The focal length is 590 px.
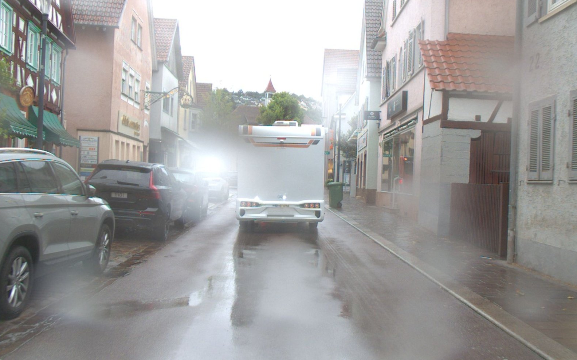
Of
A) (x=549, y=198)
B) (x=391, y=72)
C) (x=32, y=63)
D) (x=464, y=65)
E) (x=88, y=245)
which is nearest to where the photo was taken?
(x=88, y=245)

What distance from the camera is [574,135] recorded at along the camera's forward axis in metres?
8.36

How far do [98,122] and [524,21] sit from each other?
2078cm

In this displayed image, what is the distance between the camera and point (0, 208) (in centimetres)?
540

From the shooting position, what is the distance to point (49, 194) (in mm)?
6752

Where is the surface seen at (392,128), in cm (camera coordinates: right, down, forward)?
(433, -205, 2448)

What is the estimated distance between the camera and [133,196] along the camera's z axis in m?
12.3

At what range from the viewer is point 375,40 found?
88.7ft

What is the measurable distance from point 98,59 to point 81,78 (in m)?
1.09

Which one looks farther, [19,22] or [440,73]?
[19,22]

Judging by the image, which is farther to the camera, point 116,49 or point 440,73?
point 116,49

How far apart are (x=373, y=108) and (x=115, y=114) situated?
13248mm

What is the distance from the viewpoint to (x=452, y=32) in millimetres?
17698

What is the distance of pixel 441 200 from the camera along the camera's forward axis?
49.9 ft

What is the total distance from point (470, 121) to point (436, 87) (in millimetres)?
1218

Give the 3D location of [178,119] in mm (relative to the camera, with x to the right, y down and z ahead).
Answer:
(-8156, -4293, 43469)

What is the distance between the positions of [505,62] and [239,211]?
26.1 feet

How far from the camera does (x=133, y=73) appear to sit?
30.5 metres

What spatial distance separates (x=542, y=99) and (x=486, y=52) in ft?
25.4

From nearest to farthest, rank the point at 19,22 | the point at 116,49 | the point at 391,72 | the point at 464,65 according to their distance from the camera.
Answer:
the point at 464,65, the point at 19,22, the point at 391,72, the point at 116,49

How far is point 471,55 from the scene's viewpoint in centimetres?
1641

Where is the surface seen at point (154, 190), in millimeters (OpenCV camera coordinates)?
(-2825, 215, 12441)

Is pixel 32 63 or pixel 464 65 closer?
pixel 464 65
